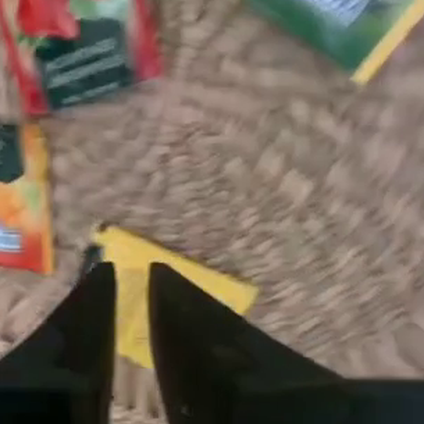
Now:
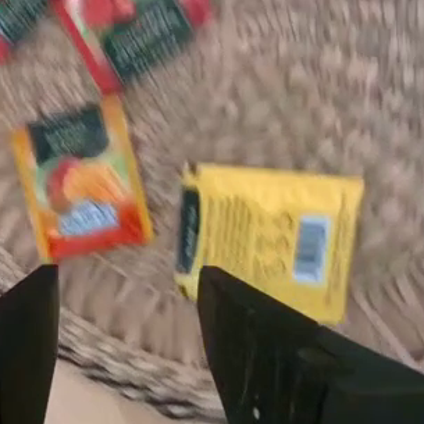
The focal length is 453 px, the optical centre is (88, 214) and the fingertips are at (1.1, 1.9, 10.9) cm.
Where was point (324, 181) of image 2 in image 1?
[223, 281]
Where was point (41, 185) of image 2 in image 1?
out of view
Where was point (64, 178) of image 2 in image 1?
out of view
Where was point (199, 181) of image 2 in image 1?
[106, 239]
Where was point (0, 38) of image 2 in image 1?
out of view
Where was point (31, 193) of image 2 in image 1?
out of view
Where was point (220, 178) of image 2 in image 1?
[126, 244]
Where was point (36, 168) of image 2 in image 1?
out of view
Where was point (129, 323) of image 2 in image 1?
[19, 333]
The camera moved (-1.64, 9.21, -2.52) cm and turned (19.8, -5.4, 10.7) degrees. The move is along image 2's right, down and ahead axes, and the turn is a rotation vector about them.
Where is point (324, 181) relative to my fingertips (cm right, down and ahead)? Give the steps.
Same point in image 1: (223, 281)
Lens distortion: small
Corrected for the turn = (223, 281) rotated by (-19.8, 5.4, -10.7) degrees = (317, 426)
Disparity in y = 426 - 181 = 245 px
Pixels from centre = 426 - 214 = 212 px
Depth = (focal length × move down - pixels from centre × move ahead) / disparity = (453 × 9.21 - 212 × (-2.52)) / 245 = (4172.13 - (-534.24)) / 245 = 4706.37 / 245 = 19.2 cm
Right of the camera = (x - centre x) × depth / focal length = (324 - 88) × 19.2 / 453 = 10.0 cm
Down from the camera = (y - centre y) × depth / focal length = (181 - 214) × 19.2 / 453 = -1.4 cm
Offset = (right, down, depth) - fingertips = (10.0, -1.4, 19.2) - (1.1, 1.9, 10.9) = (8.9, -3.3, 8.3) cm
Between the fingers? no
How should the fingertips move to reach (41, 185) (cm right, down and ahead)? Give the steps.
Same point in image 1: out of view, so can't triangulate
Estimated depth ≈ 24.3 cm
Right of the camera = (x - centre x) × depth / focal length = (41 - 88) × 24.3 / 453 = -2.5 cm
Down from the camera = (y - centre y) × depth / focal length = (185 - 214) × 24.3 / 453 = -1.6 cm
Offset = (right, down, depth) - fingertips = (-2.5, -1.6, 24.3) - (1.1, 1.9, 10.9) = (-3.6, -3.5, 13.4) cm
Between the fingers? no
